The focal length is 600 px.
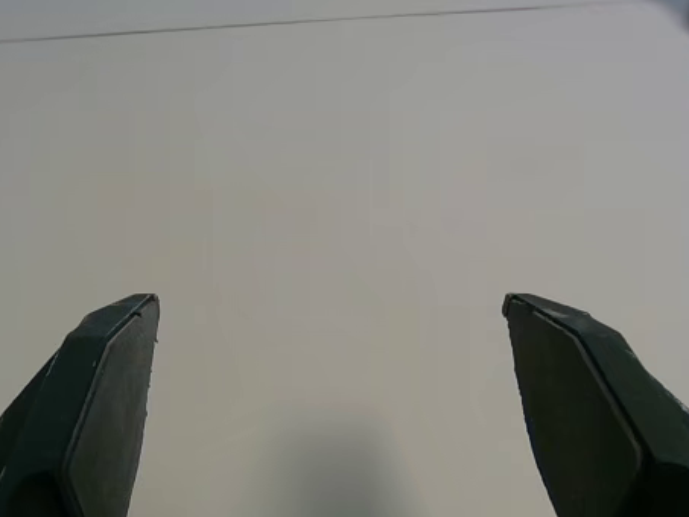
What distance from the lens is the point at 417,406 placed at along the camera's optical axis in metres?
0.206

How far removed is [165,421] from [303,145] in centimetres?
17.6

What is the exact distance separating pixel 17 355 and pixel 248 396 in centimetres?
9.2

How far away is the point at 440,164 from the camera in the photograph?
30.9 centimetres

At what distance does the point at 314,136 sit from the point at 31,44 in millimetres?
264

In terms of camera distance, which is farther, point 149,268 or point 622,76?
point 622,76

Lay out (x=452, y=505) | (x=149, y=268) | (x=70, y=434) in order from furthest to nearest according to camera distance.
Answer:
(x=149, y=268), (x=452, y=505), (x=70, y=434)

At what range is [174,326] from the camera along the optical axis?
0.228 meters

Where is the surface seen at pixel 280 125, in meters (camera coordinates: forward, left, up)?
(0.341, 0.037, 0.075)

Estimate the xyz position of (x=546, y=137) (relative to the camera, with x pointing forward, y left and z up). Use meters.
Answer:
(0.327, -0.104, 0.063)

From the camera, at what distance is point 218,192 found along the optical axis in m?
0.293

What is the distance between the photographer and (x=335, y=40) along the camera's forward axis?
1.402 ft

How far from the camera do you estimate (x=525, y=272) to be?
25.5 centimetres

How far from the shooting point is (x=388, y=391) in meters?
0.211

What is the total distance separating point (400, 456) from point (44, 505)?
5.11 inches

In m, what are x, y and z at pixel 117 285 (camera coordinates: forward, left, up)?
(0.244, 0.095, -0.011)

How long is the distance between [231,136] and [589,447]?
10.92 inches

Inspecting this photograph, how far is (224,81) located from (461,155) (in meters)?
0.165

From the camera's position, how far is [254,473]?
186 millimetres

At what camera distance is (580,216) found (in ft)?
0.923

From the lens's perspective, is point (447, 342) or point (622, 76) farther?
point (622, 76)

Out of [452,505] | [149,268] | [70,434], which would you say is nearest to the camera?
[70,434]

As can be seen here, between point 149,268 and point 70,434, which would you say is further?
point 149,268
